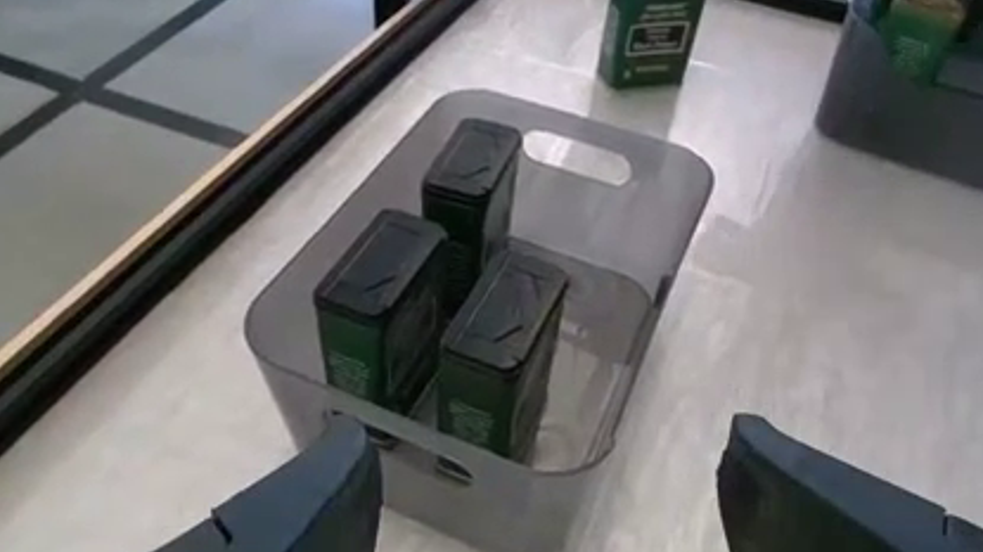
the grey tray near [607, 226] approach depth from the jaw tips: 298 mm
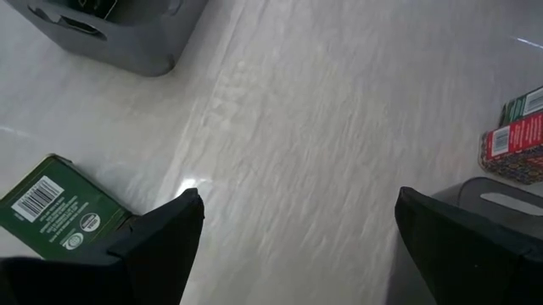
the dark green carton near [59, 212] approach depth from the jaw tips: 86 mm
